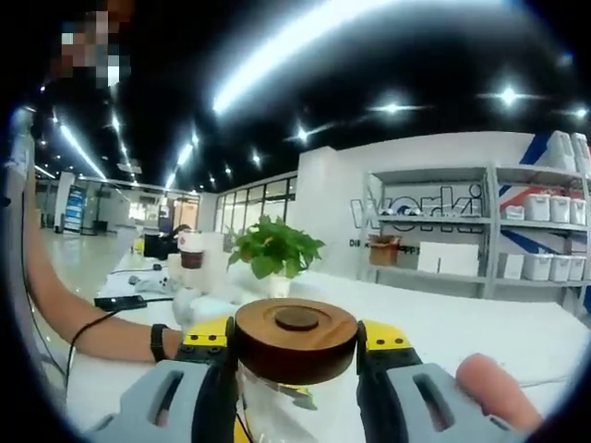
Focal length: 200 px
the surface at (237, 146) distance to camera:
362.5 centimetres
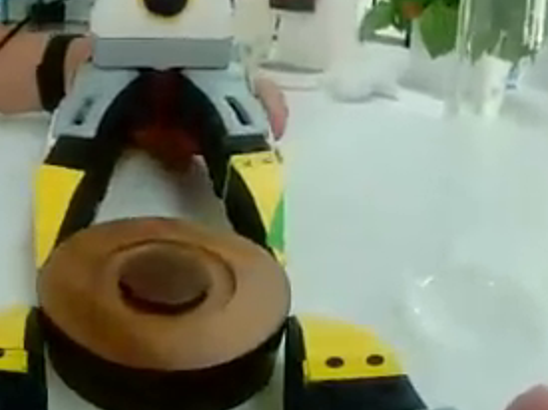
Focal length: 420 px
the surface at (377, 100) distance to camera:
54.3 centimetres
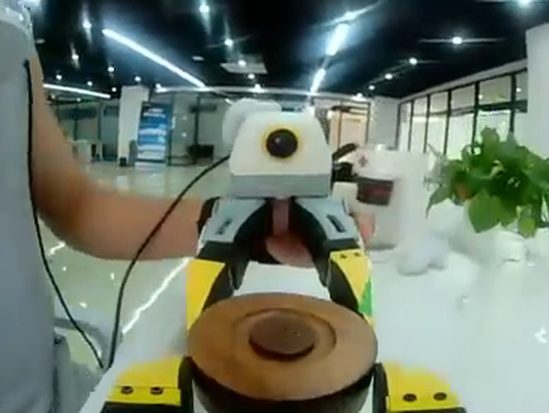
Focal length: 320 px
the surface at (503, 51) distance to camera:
316.4 centimetres
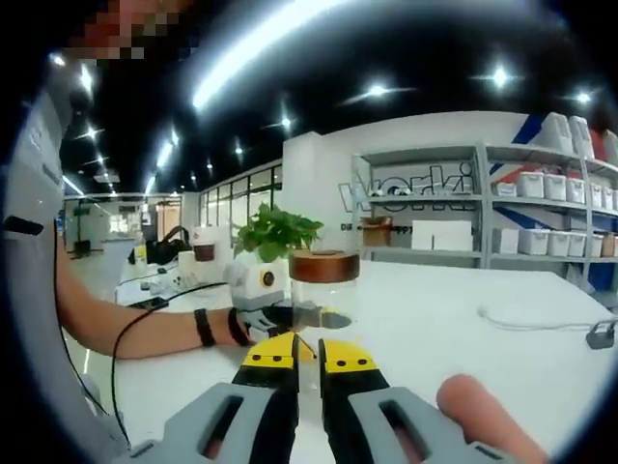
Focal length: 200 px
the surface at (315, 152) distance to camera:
322.8 centimetres
